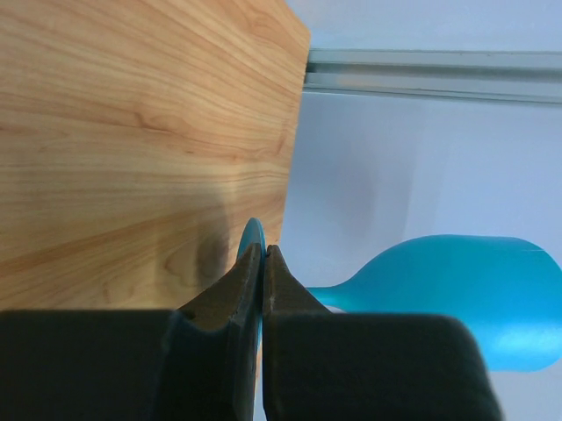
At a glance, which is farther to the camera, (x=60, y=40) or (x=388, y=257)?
(x=388, y=257)

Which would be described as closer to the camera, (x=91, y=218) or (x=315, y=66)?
(x=91, y=218)

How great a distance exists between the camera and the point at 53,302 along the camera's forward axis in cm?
11.0

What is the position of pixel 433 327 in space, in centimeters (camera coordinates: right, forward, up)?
(1.5, 3.3, -1.2)

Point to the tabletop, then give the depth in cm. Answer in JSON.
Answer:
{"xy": [133, 132], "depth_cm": 12.7}

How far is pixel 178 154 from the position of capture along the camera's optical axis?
152 mm

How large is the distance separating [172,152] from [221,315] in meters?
0.094

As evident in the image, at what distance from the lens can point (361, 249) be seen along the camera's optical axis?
12.46 inches

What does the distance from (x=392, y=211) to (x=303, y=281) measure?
0.110 meters

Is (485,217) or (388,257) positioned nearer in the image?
(388,257)

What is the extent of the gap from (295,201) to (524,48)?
21.2 cm

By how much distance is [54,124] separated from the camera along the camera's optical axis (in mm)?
100

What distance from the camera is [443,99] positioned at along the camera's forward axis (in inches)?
10.92

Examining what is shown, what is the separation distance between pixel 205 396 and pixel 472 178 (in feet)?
0.942

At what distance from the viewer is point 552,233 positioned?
258mm

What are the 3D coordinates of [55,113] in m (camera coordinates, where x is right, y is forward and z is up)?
(-0.066, 0.100, 0.028)

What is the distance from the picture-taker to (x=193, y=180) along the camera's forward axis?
0.165m

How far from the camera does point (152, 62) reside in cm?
12.8

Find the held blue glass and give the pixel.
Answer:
(457, 298)
